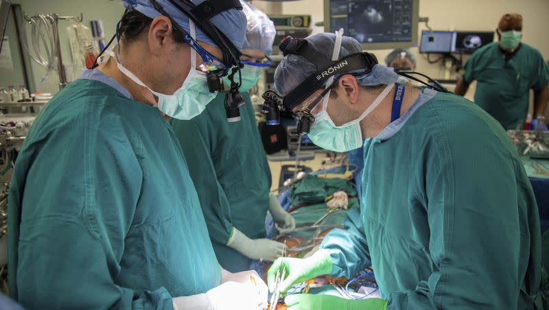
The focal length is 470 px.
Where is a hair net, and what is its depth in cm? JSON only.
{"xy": [325, 46], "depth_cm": 115.2}
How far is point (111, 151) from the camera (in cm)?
89.9
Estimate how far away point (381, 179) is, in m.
1.18
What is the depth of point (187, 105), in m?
1.15
